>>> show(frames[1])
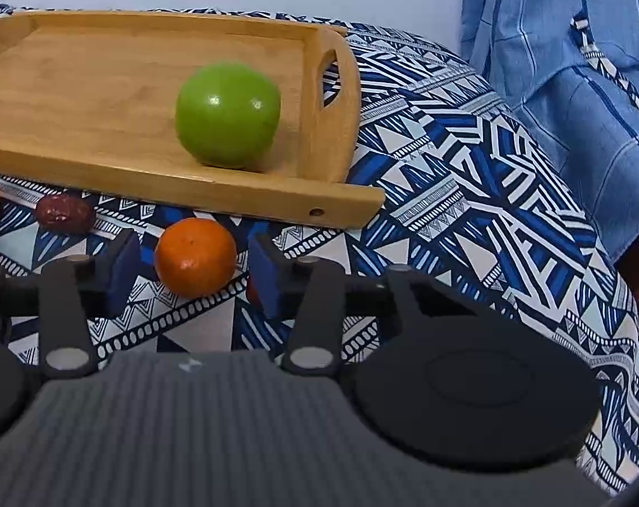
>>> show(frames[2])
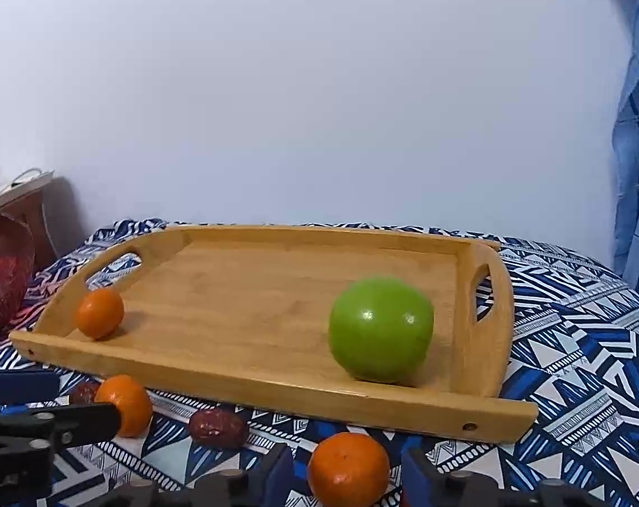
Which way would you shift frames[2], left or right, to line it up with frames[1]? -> left
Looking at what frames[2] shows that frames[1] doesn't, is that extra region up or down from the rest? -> up
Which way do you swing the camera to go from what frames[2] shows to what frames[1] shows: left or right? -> right
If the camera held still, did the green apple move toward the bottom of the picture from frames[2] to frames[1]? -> no
